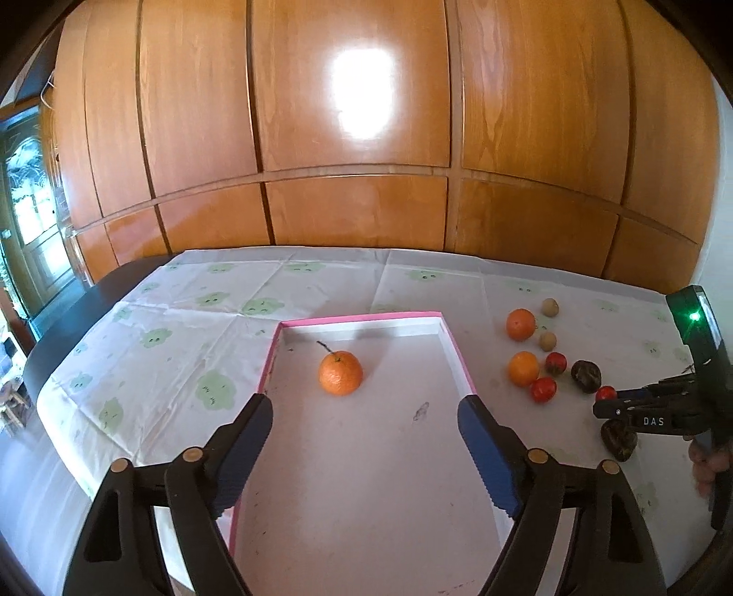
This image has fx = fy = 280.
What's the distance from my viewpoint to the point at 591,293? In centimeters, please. 39.3 cm.
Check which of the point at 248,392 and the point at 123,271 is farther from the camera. The point at 123,271.
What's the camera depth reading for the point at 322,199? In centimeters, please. 50.9 cm.
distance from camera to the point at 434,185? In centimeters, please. 45.2 cm.
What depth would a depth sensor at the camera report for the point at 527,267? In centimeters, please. 45.8 cm.
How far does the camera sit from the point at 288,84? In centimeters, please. 36.9 cm.
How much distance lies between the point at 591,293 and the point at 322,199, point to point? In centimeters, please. 54.6 cm.
